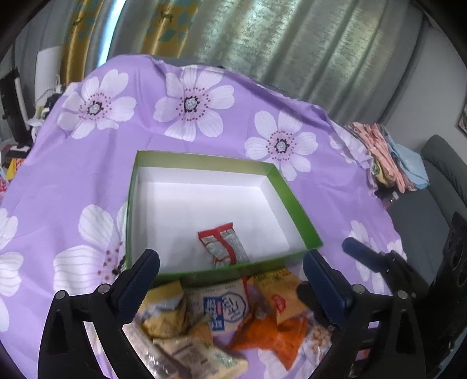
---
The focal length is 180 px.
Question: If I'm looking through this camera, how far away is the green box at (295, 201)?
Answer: Around 309 millimeters

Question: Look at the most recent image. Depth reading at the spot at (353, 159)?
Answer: Around 536 millimeters

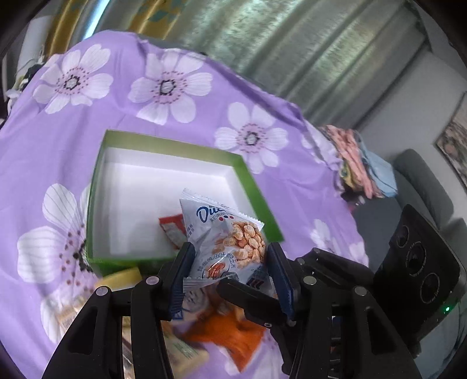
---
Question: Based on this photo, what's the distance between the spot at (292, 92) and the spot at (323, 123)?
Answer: Around 356 millimeters

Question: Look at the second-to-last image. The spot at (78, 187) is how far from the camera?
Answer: Around 226 millimeters

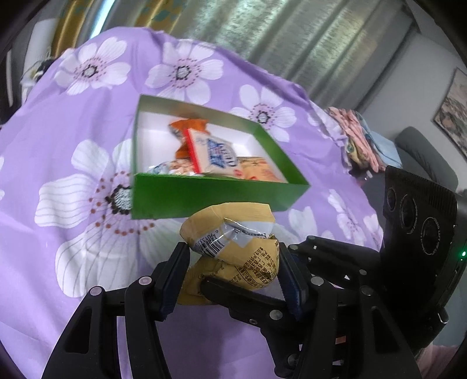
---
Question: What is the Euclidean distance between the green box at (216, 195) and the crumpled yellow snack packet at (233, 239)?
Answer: Around 107 millimeters

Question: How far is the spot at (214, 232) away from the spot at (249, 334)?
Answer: Around 132 millimeters

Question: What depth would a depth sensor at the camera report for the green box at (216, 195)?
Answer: Around 201 millimeters

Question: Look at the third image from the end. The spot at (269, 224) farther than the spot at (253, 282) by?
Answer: Around 111 millimeters

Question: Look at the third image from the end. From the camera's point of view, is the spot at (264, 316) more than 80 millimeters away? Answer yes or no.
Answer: Yes

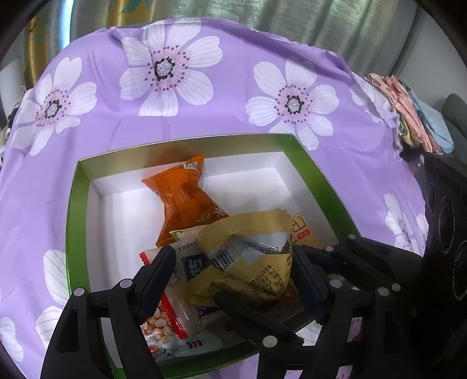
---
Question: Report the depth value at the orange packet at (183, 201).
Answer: Around 159 millimeters

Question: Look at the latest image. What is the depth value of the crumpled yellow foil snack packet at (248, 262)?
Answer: Around 94 millimeters

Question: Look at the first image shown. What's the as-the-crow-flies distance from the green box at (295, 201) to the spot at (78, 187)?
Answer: Around 389 millimeters

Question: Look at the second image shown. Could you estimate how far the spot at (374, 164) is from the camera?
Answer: Around 706 millimeters

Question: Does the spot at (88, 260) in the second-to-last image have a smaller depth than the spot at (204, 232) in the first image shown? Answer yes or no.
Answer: Yes

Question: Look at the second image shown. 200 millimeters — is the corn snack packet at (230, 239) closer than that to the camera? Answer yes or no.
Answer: Yes

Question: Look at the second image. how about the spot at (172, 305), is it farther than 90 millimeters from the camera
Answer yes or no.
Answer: No

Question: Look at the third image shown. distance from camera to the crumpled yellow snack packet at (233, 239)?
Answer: Around 98 millimeters

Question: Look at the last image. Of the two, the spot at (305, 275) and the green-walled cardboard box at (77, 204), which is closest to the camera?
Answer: The spot at (305, 275)

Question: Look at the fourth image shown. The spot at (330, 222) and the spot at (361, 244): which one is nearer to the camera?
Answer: The spot at (361, 244)

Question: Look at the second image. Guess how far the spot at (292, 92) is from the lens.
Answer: Around 912 millimeters

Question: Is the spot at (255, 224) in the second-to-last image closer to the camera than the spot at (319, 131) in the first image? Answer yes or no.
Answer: Yes

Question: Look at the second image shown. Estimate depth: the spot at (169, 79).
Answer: Around 374 millimeters

